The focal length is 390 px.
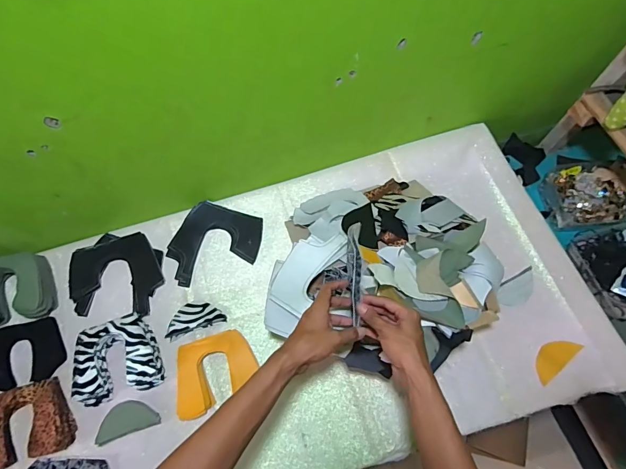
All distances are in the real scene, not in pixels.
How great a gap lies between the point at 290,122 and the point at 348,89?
12.4 cm

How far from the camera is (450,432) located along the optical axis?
1.508 feet

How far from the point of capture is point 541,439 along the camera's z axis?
1.388 metres

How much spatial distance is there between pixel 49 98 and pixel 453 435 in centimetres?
67.4

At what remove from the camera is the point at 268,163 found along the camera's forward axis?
2.799ft

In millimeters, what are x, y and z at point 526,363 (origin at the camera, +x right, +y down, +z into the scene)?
(403, 245, 760)

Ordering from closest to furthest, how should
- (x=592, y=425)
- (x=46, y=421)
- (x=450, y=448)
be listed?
(x=450, y=448)
(x=46, y=421)
(x=592, y=425)

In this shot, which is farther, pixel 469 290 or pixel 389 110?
pixel 389 110

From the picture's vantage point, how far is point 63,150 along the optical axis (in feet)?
1.966

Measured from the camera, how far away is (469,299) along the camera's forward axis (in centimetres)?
69.3

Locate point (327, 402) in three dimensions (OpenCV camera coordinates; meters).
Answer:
(0.026, 0.314, 0.718)

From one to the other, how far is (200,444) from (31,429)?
469 mm

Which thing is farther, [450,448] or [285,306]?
[285,306]

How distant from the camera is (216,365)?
0.733 m

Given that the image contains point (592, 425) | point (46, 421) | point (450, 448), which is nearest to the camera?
point (450, 448)

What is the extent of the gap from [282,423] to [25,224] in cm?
63.6

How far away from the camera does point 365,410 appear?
71.8 centimetres

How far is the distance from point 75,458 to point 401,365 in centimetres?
59.9

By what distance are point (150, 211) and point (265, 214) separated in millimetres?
254

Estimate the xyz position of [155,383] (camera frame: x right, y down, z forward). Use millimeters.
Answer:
(-300, 283, 708)

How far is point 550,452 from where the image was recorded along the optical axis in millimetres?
1368

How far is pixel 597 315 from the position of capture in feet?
2.557
